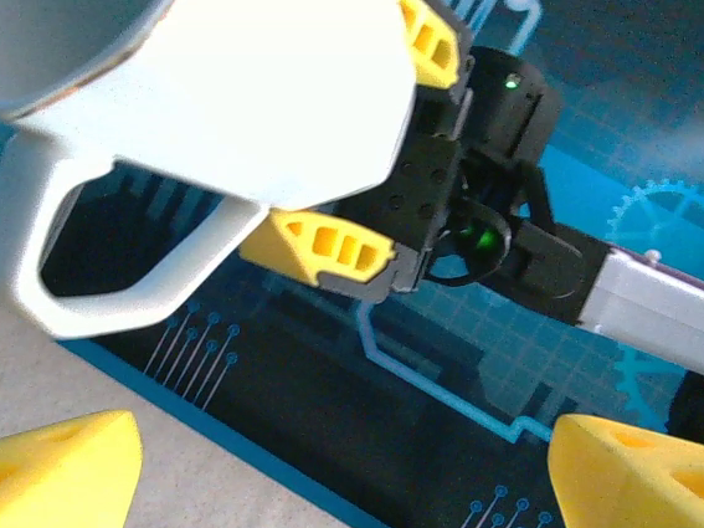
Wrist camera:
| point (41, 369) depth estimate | 24 inches |
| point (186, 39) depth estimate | 3 inches |
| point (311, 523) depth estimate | 24 inches |
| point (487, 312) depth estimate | 28 inches |
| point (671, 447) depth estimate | 3 inches |
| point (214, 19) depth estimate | 3 inches |
